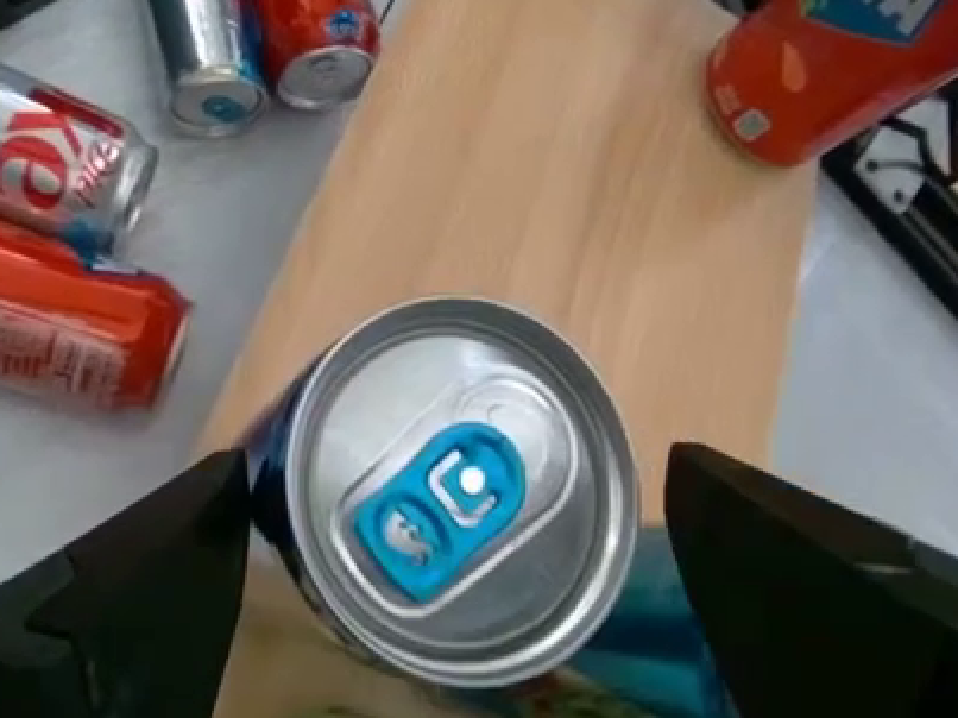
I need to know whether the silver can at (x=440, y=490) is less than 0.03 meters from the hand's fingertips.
yes
